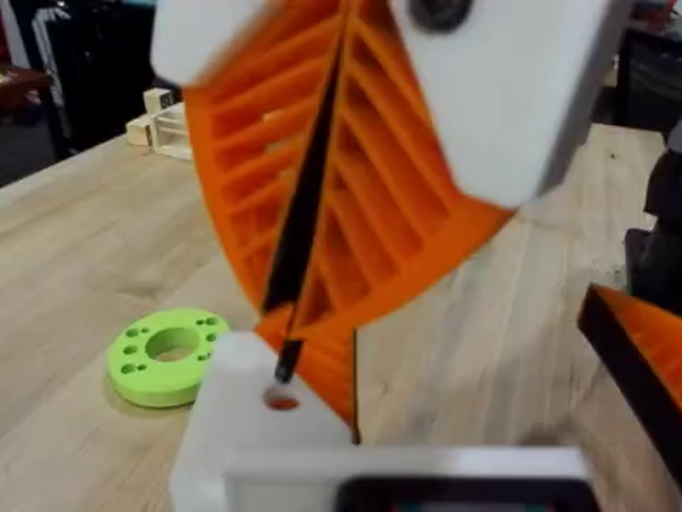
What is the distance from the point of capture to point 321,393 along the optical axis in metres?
0.165

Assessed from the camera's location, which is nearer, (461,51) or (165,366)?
(461,51)

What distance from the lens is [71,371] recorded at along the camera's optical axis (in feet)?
1.249

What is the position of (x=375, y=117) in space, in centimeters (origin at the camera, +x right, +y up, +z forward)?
(0.8, 3.1, 11.5)

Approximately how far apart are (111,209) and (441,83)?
56.7 centimetres

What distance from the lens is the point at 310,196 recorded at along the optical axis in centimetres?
13.1

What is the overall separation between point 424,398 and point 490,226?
0.286m

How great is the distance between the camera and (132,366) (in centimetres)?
36.0

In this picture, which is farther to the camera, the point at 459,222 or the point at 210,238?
the point at 210,238

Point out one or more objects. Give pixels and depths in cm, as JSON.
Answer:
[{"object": "white holder", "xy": [246, 418], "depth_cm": 11.4}, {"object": "lime-green disc", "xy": [168, 354], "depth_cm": 39.3}]

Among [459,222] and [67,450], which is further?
[67,450]

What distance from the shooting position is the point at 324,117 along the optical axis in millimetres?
122

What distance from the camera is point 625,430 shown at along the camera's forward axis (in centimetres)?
34.5

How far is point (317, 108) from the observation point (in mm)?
120

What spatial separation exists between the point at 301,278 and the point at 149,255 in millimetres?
412

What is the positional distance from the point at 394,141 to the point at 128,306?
38.9 cm

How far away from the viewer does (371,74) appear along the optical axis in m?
0.110

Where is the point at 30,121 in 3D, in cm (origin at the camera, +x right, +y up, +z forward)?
(-193.6, 83.8, 326.2)
